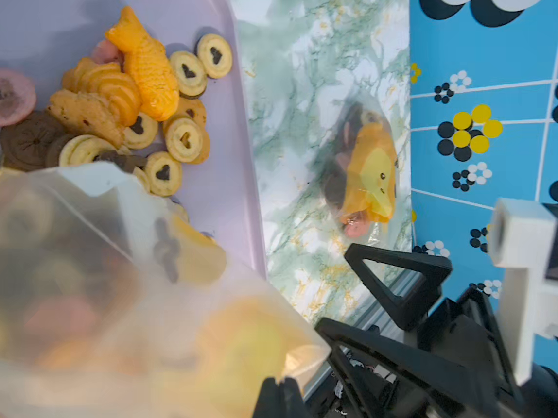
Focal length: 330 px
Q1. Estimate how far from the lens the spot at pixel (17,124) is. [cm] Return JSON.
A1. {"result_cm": 16.8}

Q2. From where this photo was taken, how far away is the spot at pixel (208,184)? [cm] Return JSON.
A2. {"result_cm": 27.8}

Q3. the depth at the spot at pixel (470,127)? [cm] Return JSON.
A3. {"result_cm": 56.0}

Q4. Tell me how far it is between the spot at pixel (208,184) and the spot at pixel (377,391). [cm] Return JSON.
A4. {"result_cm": 18.8}

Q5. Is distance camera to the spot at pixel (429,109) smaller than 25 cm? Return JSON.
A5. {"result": false}

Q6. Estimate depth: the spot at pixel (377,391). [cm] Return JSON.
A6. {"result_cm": 18.5}

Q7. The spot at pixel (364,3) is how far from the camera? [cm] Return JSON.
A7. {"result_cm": 41.6}

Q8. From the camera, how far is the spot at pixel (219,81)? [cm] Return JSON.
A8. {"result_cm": 27.2}

